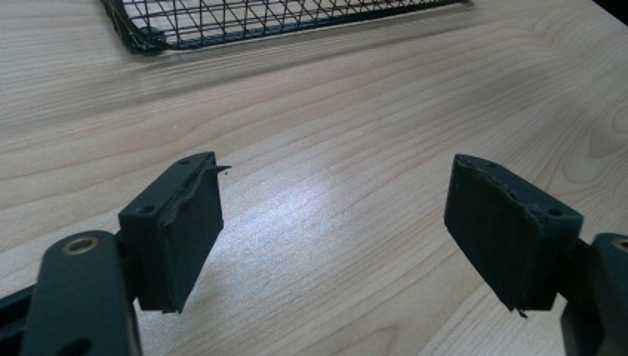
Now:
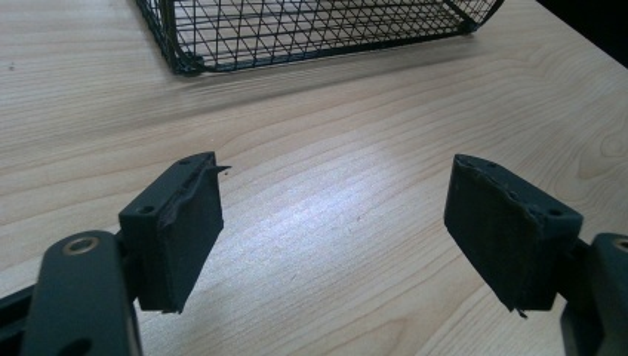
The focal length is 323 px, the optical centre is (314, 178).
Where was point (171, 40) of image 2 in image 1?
[119, 15]
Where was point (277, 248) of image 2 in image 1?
[249, 250]
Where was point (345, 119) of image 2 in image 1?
[329, 99]
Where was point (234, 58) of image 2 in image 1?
[201, 33]
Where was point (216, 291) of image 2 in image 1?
hidden
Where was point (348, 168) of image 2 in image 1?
[332, 154]
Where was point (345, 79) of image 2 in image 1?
[330, 54]
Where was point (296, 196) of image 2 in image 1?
[272, 189]
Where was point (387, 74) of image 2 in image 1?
[377, 48]
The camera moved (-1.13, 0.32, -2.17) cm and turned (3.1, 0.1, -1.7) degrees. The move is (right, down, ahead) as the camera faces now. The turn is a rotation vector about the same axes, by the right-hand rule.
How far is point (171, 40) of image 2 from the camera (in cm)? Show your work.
Match in image 1: (119, 15)
Lens distortion: small
Corrected for the turn = (119, 15) rotated by (-3.1, -0.1, 1.7) degrees = (128, 31)
Shift in x = 128 - 171 = -43 px
Pixels from centre = 128 - 314 = -186 px
Depth = (focal length * move right - pixels from centre * move ahead) / shift = (323 * (-1.13) - (-186) * (-2.17)) / (-43) = (-364.99 - 403.62) / (-43) = -768.61 / (-43) = 17.9 cm
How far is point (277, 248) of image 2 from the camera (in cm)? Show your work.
Match in image 1: (249, 250)
Lens distortion: small
Corrected for the turn = (249, 250) rotated by (-3.1, -0.1, 1.7) degrees = (245, 267)
Shift in x = 245 - 277 = -32 px
Pixels from centre = 245 - 314 = -69 px
Depth = (focal length * move right - pixels from centre * move ahead) / shift = (323 * (-1.13) - (-69) * (-2.17)) / (-32) = (-364.99 - 149.73) / (-32) = -514.72 / (-32) = 16.1 cm
